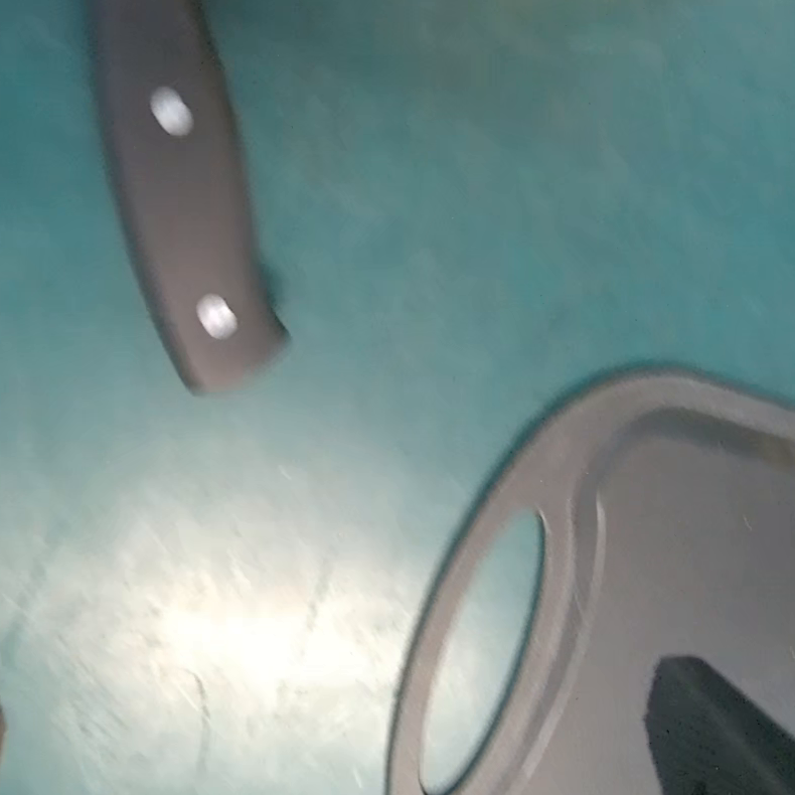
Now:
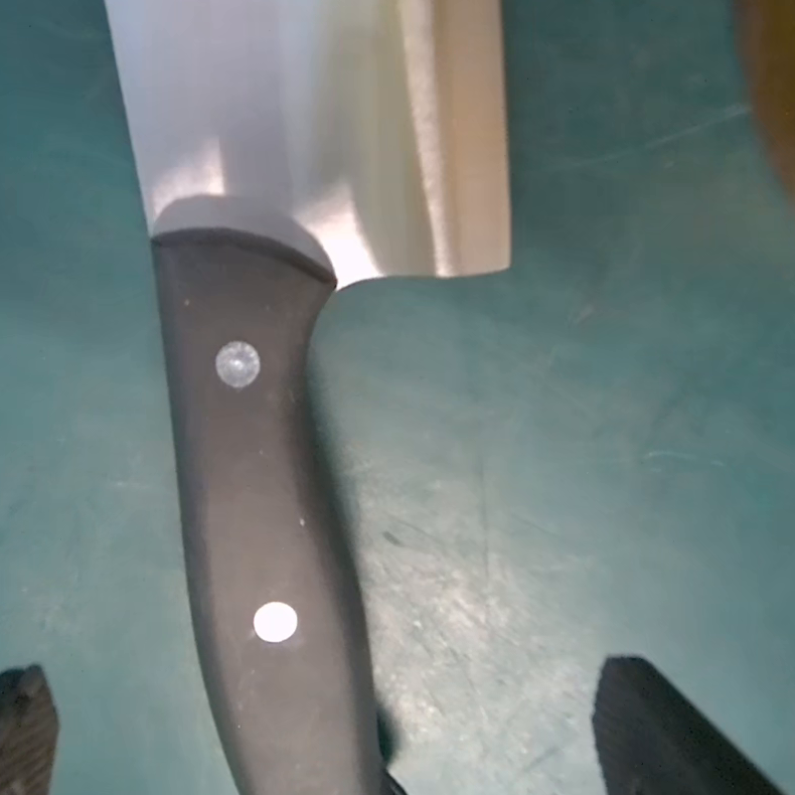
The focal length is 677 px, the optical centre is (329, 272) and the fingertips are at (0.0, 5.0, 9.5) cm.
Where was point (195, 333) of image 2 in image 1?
out of view
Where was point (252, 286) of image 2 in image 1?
out of view
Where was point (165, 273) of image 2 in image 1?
out of view
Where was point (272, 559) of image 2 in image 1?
[164, 53]
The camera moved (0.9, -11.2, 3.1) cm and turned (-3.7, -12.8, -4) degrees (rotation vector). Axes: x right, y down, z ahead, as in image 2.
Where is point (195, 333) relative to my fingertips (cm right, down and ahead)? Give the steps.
In image 1: out of view, so can't triangulate
Depth ≈ 12.7 cm
Right of the camera = (x - centre x) · depth / focal length = (195 - 329) · 12.7 / 677 = -2.5 cm
Down from the camera = (y - centre y) · depth / focal length = (333 - 272) · 12.7 / 677 = 1.1 cm
Offset = (right, down, depth) - fingertips = (-2.5, 1.1, 12.7) - (0.0, 5.0, 9.5) = (-2.5, -3.9, 3.2) cm
Between the fingers? no
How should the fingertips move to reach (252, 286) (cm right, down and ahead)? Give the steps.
In image 1: out of view, so can't triangulate
Depth ≈ 12.6 cm
Right of the camera = (x - centre x) · depth / focal length = (252 - 329) · 12.6 / 677 = -1.4 cm
Down from the camera = (y - centre y) · depth / focal length = (286 - 272) · 12.6 / 677 = 0.3 cm
Offset = (right, down, depth) - fingertips = (-1.4, 0.3, 12.6) - (0.0, 5.0, 9.5) = (-1.4, -4.7, 3.1) cm
Between the fingers? no
